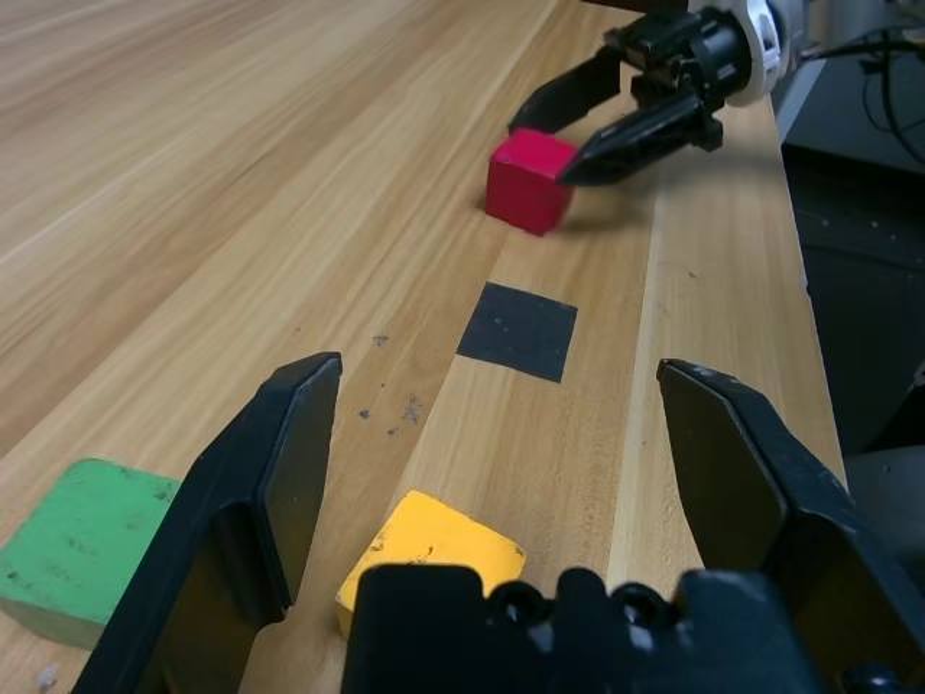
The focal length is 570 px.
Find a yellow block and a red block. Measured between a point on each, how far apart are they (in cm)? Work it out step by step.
Yellow block: pixel (425, 531), depth ≈ 15.9 cm
Red block: pixel (525, 195), depth ≈ 32.1 cm
Offset in the image plane ≈ 14.5 cm
Depth offset = 32.1 − 15.9 = 16.2 cm
Total distance = √(offset in the image plane² + depth offset²) = √(14.5² + 16.2²) = 21.7 cm
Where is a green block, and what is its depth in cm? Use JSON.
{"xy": [68, 563], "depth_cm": 14.2}
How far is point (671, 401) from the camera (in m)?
0.117
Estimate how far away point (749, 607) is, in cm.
6.0
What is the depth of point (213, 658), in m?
0.071
